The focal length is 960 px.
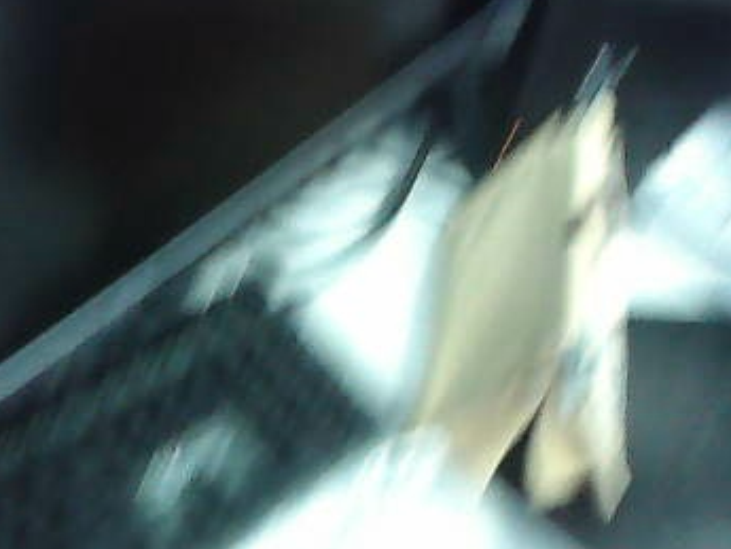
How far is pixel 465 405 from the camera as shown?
52.4 cm

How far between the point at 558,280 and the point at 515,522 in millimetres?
146

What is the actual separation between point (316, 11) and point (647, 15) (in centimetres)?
26.2

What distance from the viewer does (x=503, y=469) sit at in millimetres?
564

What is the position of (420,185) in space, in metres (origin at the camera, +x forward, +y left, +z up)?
(0.708, -0.040, 0.065)

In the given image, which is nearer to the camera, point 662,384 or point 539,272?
point 539,272

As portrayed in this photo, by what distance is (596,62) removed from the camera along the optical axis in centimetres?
61.6

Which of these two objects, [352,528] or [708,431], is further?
[708,431]

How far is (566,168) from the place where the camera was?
0.553 metres

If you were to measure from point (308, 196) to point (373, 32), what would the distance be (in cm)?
20.4

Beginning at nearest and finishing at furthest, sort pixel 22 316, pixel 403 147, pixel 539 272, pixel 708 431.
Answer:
pixel 22 316 → pixel 539 272 → pixel 708 431 → pixel 403 147

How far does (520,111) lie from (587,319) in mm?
213

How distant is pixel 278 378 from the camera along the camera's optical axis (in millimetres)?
534

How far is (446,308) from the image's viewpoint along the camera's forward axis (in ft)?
1.986

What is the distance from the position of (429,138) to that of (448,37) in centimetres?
17.8

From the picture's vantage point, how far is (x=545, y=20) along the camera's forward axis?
0.575m

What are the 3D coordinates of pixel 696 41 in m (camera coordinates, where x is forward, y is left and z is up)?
(0.646, -0.217, 0.153)

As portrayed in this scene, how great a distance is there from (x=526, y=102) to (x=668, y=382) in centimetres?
20.5

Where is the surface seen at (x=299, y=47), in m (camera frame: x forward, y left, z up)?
(0.436, 0.030, 0.102)

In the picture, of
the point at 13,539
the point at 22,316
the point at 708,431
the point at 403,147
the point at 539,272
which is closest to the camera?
the point at 22,316

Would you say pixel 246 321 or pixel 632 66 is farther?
pixel 632 66

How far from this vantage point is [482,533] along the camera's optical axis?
0.540 m

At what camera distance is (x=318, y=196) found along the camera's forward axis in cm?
67.9
